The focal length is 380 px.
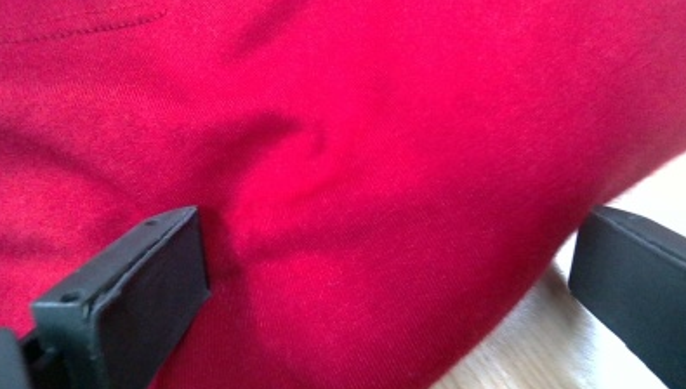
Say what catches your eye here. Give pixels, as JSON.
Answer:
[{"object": "cloth", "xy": [349, 198]}]

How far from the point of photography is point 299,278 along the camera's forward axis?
8.8cm

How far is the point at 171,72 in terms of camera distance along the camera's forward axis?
102mm

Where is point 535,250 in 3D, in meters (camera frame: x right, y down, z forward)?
(0.043, 0.013, 0.083)

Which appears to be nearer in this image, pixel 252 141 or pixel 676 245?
pixel 676 245

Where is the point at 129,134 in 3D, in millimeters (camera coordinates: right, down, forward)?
(-55, -16, 99)

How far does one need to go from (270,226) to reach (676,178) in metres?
0.114

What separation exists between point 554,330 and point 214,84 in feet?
0.362

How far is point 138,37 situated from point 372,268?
8.9 centimetres

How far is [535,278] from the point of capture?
88 mm

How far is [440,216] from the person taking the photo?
8.4 cm

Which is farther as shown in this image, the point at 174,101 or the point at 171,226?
the point at 174,101

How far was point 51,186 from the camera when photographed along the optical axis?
99mm

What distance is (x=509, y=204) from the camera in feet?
0.264

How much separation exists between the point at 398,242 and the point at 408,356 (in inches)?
0.96

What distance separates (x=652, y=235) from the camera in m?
0.067

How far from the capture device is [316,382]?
8.3cm

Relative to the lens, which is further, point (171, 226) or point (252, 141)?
point (252, 141)
